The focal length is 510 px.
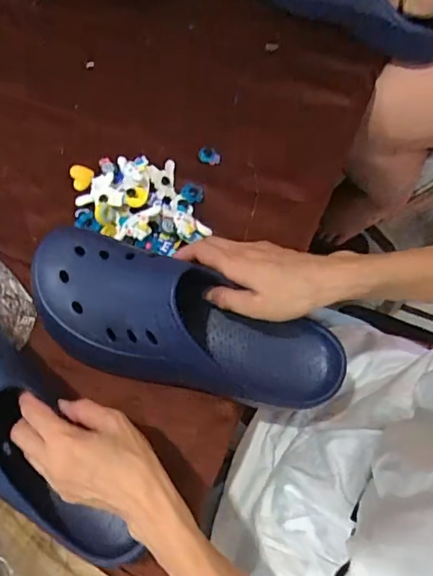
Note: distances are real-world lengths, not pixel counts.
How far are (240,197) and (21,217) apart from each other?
25.8cm

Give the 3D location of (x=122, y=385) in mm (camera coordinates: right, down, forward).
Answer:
(-97, 101, 501)

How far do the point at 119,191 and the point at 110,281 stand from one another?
14.9cm

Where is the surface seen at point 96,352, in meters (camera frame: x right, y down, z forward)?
(-0.115, 0.063, 0.470)

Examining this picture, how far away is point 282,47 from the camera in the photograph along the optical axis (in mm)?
718

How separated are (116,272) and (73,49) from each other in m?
0.404

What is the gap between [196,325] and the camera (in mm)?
508

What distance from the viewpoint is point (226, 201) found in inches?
24.21

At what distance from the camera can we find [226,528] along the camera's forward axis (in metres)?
0.518

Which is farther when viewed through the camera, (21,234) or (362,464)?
(21,234)

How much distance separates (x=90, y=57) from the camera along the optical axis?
71.0 centimetres

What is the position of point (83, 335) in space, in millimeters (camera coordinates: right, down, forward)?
(-127, 47, 467)

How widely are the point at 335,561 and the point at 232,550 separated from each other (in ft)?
0.379

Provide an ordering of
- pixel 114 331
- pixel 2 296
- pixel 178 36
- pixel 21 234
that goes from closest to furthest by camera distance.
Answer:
pixel 114 331, pixel 2 296, pixel 21 234, pixel 178 36

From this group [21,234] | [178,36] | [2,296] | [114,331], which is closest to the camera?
[114,331]

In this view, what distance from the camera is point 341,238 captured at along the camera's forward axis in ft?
3.922

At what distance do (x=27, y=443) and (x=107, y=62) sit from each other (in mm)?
547

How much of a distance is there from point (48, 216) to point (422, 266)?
1.279ft

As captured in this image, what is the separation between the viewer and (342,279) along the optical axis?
0.440 m

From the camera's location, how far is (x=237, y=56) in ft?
2.392

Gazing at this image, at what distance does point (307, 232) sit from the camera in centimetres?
61.4

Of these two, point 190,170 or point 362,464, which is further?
point 190,170
